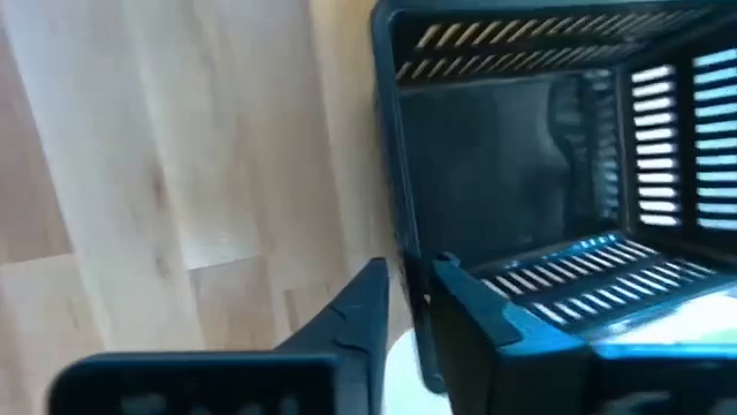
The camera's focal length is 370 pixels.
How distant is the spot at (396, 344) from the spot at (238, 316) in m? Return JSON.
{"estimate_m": 0.09}
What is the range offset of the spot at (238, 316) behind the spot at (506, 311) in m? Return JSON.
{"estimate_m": 0.13}
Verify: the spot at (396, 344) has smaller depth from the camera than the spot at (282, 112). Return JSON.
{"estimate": false}
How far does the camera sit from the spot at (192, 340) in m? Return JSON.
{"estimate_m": 0.19}
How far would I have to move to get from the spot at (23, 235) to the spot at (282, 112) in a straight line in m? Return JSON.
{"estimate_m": 0.13}
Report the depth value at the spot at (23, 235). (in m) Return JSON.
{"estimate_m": 0.16}
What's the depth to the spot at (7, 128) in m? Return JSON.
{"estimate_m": 0.16}
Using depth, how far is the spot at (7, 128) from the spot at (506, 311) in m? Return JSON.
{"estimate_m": 0.21}
